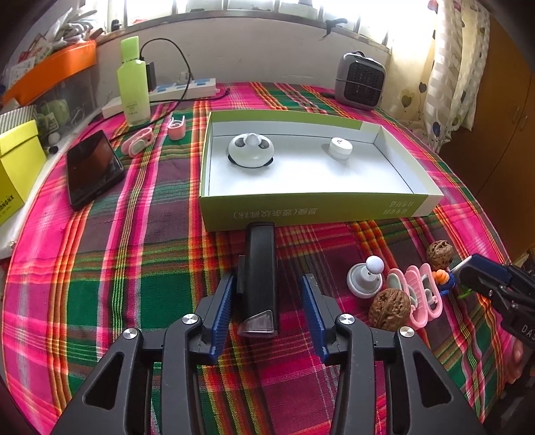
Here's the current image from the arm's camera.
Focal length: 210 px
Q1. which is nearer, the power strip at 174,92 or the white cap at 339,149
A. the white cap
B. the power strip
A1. A

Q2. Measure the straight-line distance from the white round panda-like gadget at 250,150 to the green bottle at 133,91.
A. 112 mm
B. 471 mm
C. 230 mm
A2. C

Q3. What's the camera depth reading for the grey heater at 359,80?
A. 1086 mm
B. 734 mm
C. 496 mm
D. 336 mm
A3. D

